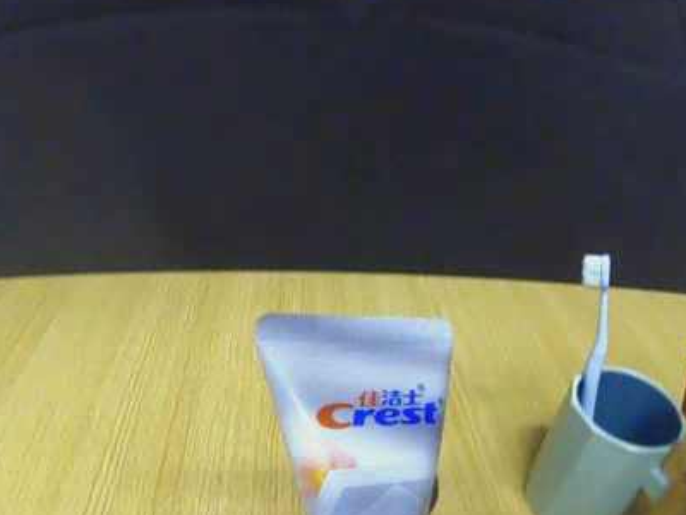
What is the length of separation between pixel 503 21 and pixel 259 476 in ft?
1.677

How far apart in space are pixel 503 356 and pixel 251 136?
35.9cm

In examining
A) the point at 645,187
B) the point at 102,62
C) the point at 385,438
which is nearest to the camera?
the point at 385,438

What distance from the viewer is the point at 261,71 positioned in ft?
1.649

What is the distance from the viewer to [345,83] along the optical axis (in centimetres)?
51.5

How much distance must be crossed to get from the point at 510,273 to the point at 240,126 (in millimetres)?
372

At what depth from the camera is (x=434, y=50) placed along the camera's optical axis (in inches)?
19.54

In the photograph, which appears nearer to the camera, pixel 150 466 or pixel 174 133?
pixel 150 466

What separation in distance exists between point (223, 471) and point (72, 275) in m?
0.378

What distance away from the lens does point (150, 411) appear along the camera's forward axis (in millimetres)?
441

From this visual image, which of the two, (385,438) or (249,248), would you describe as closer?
(385,438)

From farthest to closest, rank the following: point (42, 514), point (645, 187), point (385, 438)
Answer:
1. point (645, 187)
2. point (42, 514)
3. point (385, 438)

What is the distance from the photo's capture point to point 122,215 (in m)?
0.585

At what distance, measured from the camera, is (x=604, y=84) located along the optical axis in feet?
1.682

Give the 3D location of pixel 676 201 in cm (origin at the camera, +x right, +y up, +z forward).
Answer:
(40.7, 10.3, 59.6)

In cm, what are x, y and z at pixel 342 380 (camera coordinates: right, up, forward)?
(0.0, -2.5, 9.5)

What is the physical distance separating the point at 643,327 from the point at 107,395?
62.0 centimetres

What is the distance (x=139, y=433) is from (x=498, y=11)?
0.541m

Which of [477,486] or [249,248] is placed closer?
[477,486]

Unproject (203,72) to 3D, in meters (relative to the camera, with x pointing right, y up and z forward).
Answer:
(-0.133, 0.209, 0.498)

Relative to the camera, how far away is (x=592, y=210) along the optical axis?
0.608m

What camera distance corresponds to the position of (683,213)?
1.989ft

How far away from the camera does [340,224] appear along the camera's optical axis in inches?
24.15
